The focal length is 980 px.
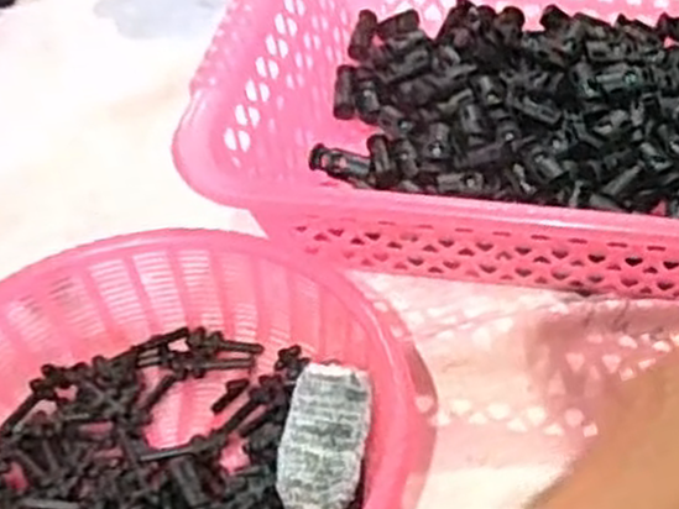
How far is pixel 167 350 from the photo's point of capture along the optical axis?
419 millimetres

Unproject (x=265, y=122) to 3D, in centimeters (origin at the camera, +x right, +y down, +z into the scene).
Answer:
(-2.7, -5.5, 43.3)

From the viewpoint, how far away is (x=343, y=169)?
1.521ft

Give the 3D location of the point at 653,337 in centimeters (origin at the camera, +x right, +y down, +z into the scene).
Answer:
(13.1, 3.5, 39.6)

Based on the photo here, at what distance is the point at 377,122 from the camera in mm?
482

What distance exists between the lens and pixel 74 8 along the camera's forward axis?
0.57 metres

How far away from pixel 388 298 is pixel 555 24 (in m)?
0.18

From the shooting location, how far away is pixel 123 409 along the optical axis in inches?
15.86

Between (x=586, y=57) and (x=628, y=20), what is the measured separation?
46 millimetres

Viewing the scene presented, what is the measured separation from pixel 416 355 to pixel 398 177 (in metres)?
0.10

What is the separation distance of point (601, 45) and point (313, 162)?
0.15 meters

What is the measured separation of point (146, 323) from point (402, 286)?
10.1 centimetres

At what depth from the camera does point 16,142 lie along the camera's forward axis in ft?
1.66

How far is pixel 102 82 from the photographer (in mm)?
530

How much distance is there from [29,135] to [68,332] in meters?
0.13

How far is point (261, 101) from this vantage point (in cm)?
43.4

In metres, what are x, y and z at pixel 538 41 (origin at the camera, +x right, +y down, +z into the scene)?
(0.099, -0.106, 0.482)

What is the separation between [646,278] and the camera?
0.38m
